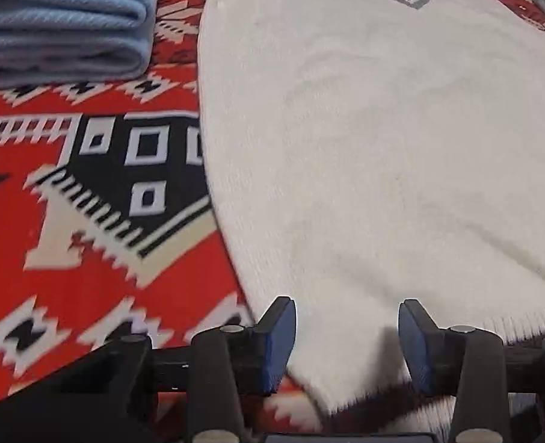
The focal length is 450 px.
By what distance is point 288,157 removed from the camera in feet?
0.76

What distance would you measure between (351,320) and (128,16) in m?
0.21

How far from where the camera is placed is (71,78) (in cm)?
25.9

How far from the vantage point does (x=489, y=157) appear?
0.26 metres

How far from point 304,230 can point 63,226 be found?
4.46 inches

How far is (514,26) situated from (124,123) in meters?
0.45

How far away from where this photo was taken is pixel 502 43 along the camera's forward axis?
385 millimetres

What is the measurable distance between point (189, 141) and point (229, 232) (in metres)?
0.07

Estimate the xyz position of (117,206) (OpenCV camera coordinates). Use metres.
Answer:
(-0.075, -0.006, 0.205)

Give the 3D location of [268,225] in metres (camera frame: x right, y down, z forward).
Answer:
(-0.002, 0.002, 0.203)

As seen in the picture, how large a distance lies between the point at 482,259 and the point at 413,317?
0.328 ft

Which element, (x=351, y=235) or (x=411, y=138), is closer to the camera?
(x=351, y=235)

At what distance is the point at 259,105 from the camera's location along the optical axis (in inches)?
10.07

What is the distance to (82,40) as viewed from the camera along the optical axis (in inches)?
9.45

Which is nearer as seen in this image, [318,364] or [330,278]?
[318,364]

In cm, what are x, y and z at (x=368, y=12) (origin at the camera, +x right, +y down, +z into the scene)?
(8.3, -19.2, 37.4)

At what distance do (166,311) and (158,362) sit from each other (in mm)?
80

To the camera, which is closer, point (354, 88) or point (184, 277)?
point (184, 277)

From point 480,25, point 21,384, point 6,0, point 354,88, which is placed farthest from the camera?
point 480,25

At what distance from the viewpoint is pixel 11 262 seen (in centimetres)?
17.7

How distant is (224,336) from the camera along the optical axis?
0.340 feet

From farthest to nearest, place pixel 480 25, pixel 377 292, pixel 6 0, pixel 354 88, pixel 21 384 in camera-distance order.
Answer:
1. pixel 480 25
2. pixel 354 88
3. pixel 6 0
4. pixel 377 292
5. pixel 21 384

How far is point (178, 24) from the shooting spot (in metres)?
0.33
